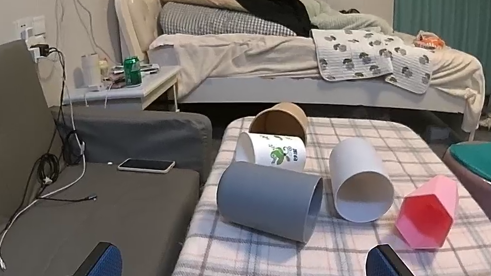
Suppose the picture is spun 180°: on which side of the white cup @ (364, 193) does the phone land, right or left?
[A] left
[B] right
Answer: [B] right
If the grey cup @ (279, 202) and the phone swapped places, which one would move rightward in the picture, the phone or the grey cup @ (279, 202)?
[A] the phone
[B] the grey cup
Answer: [A] the phone
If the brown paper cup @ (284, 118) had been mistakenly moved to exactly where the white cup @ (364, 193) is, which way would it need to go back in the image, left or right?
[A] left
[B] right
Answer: [A] left
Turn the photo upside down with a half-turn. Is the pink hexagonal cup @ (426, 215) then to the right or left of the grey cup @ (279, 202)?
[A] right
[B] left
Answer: [B] left
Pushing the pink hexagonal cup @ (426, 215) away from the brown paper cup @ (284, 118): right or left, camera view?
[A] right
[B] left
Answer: [A] right
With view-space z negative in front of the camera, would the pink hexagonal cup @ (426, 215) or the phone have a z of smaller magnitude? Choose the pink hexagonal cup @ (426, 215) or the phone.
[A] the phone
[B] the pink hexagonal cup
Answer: [B] the pink hexagonal cup
